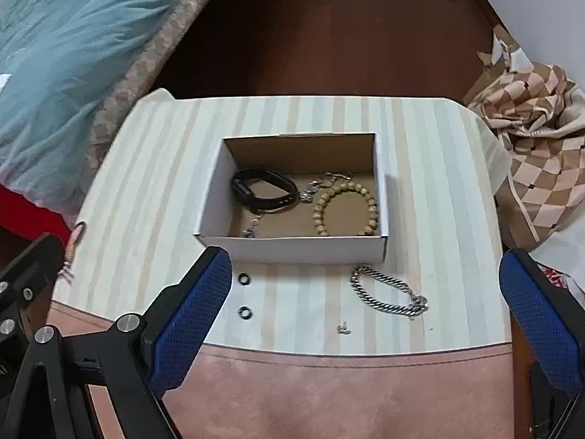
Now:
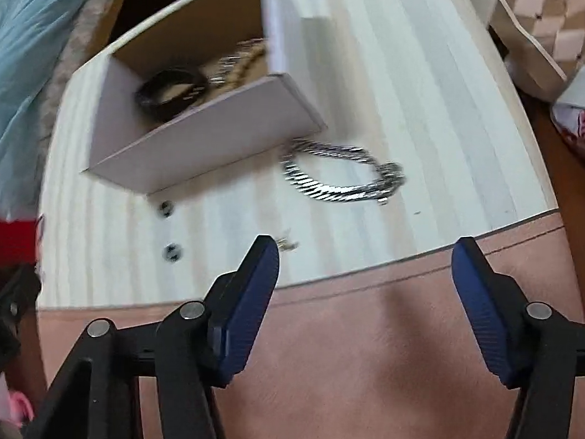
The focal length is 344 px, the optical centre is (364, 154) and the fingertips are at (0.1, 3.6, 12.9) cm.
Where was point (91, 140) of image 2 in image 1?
[202, 214]
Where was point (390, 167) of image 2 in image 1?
[421, 299]
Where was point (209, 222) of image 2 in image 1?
[281, 301]
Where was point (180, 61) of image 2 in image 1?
[274, 165]
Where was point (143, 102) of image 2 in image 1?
[242, 192]
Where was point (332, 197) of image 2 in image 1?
[379, 307]
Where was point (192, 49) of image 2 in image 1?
[288, 159]
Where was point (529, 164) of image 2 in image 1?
[501, 314]
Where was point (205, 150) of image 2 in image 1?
[301, 255]
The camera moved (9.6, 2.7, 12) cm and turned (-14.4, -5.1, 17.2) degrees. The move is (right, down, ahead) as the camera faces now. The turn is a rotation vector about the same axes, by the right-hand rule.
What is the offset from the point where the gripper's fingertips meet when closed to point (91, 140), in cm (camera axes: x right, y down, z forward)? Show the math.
Same point in image 1: (202, 214)
Lens distortion: too large to triangulate
Estimated depth: about 20.6 cm
Right of the camera: about -21.4 cm
Down from the camera: about -1.2 cm
Offset = (right, down, depth) - fingertips = (-21.4, -1.2, 20.6) - (0.1, 3.6, 12.9) = (-21.5, -4.8, 7.7) cm
If I closed now, would that point be between the fingertips? no
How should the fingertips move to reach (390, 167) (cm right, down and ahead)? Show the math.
Same point in image 1: (421, 299)
Lens distortion: too large to triangulate
Estimated depth: about 21.4 cm
Right of the camera = (x - centre x) * depth / focal length = (390 - 364) * 21.4 / 344 = 1.6 cm
Down from the camera = (y - centre y) * depth / focal length = (167 - 154) * 21.4 / 344 = 0.8 cm
Offset = (right, down, depth) - fingertips = (1.6, 0.8, 21.4) - (0.1, 3.6, 12.9) = (1.5, -2.8, 8.5) cm
If I closed now, would that point be between the fingertips? no
